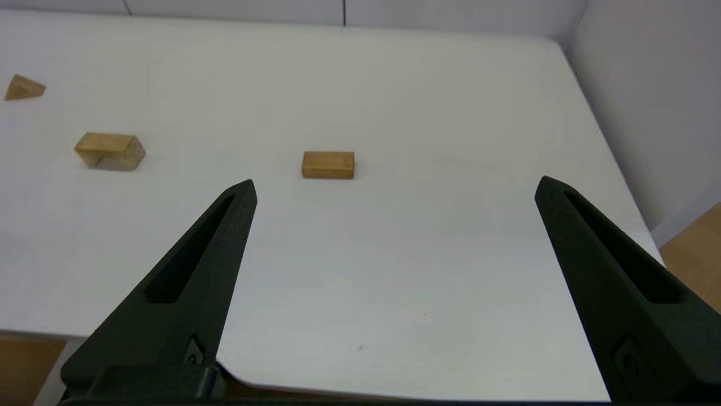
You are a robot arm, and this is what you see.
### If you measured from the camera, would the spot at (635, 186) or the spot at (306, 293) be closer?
The spot at (306, 293)

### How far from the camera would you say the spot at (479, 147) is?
~0.422 m

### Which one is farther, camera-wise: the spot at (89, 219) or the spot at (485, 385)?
The spot at (89, 219)

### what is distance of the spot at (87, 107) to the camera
~0.452 m

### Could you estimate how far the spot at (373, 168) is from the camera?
~0.399 m

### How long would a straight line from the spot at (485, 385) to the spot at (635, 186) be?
~0.310 m

